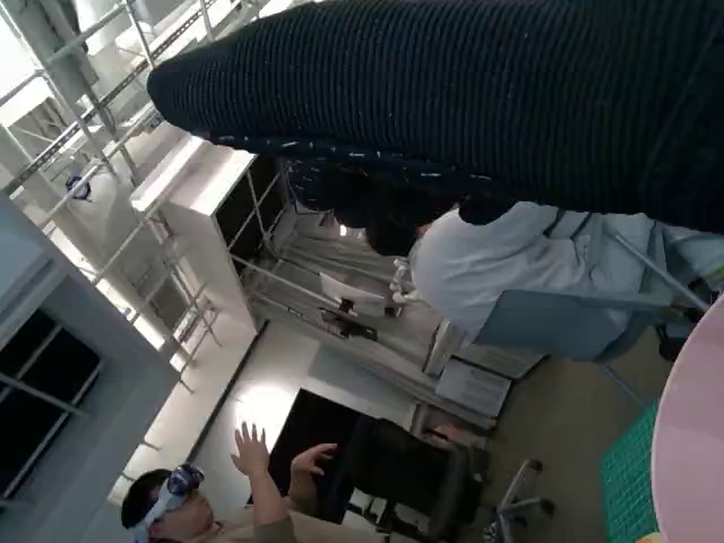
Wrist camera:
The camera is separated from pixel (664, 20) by 5.1 centimetres.
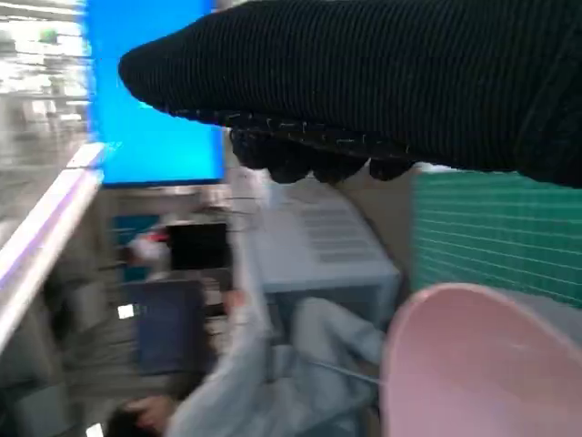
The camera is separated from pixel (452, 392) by 21.6 centimetres.
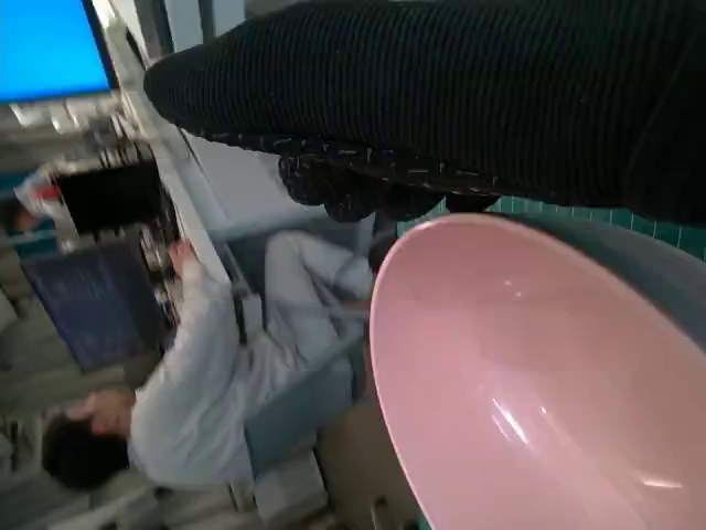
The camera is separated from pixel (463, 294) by 14.8 centimetres.
